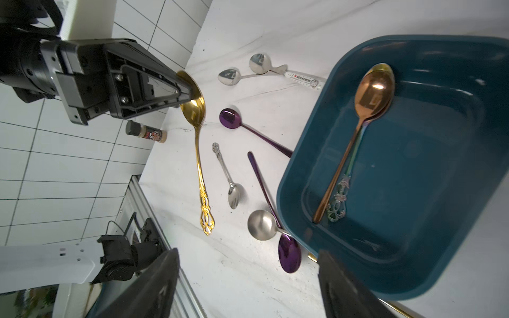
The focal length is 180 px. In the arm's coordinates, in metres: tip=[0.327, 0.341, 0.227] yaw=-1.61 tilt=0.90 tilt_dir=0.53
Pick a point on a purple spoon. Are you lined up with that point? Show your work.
Purple spoon: pixel (289, 248)
Going straight down, the gripper lands at: (327, 228)
Error right in the image ≈ -0.057 m
Error up in the image ≈ -0.030 m
Image right, in the arm's axes = (cos(yaw), sin(yaw)) = (cos(-1.61), sin(-1.61)) = (-0.039, -0.999)
Image up, in the arm's axes = (-sin(yaw), cos(yaw)) = (0.999, -0.039)
Move = error right × image right + error up × image up = -0.057 × (-0.039, -0.999) + (-0.030) × (0.999, -0.039) = (-0.028, 0.058) m
New position = tip + move = (0.327, 0.341) + (-0.028, 0.058) = (0.299, 0.399) m
Length of the move = √((-0.028)² + 0.058²) = 0.064 m
Lined up (within 0.02 m)? 0.064 ≥ 0.02, so no
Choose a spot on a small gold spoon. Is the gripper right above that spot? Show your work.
Small gold spoon: pixel (193, 107)
Going straight down, the gripper lands at: (327, 228)
Error right in the image ≈ -0.084 m
Error up in the image ≈ 0.121 m
Image right, in the arm's axes = (cos(yaw), sin(yaw)) = (cos(-1.61), sin(-1.61)) = (-0.039, -0.999)
Image up, in the arm's axes = (-sin(yaw), cos(yaw)) = (0.999, -0.039)
Move = error right × image right + error up × image up = -0.084 × (-0.039, -0.999) + 0.121 × (0.999, -0.039) = (0.124, 0.079) m
New position = tip + move = (0.327, 0.341) + (0.124, 0.079) = (0.451, 0.420) m
Length of the move = √(0.124² + 0.079²) = 0.147 m
Lined up (within 0.02 m)? 0.147 ≥ 0.02, so no
